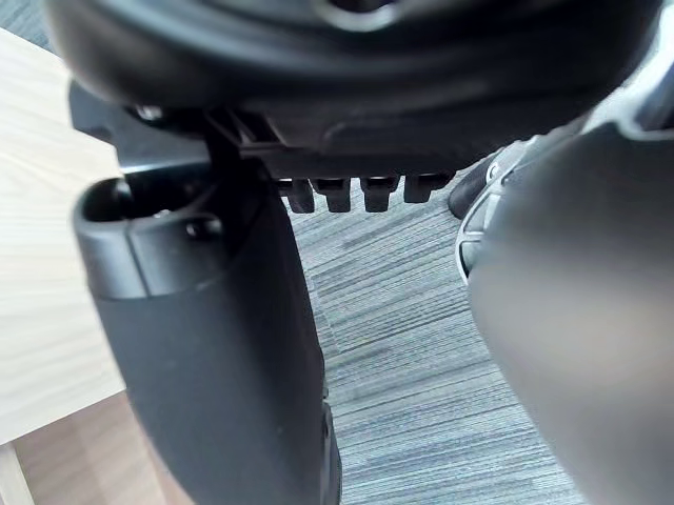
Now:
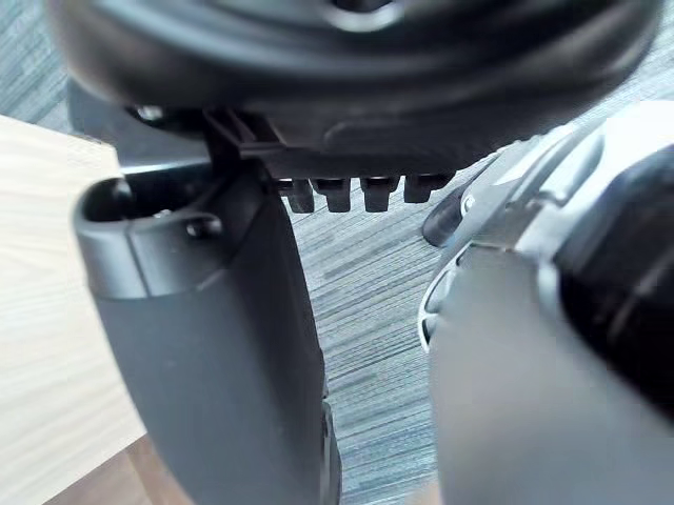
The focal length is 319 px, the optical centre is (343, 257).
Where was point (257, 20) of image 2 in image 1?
on the gripper
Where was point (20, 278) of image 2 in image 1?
[49, 199]
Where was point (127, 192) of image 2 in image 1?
on the gripper
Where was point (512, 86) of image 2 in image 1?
on the gripper
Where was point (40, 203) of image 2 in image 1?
[72, 134]
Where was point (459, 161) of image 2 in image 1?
on the gripper
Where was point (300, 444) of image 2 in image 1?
on the gripper
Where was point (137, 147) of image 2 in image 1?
on the gripper
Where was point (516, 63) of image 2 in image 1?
on the gripper
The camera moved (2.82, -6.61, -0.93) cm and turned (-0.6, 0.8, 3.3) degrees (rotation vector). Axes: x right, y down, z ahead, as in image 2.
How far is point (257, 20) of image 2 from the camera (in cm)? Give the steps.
In image 1: it moves with the camera, so can't triangulate
Estimated depth ≈ 3.6 cm
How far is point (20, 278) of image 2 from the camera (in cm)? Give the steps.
In image 1: (49, 199)
Lens distortion: small
Without the rotation = (49, 199) rotated by (0.6, -0.8, -3.3) degrees = (37, 212)
Disparity in y = 212 - 278 = -66 px
Pixels from centre = 212 - 257 = -45 px
Depth = (focal length × move down - pixels from centre × move ahead) / disparity = (319 × (-6.61) - (-45) × (-0.93)) / (-66) = (-2108.59 - 41.85) / (-66) = -2150.44 / (-66) = 32.6 cm
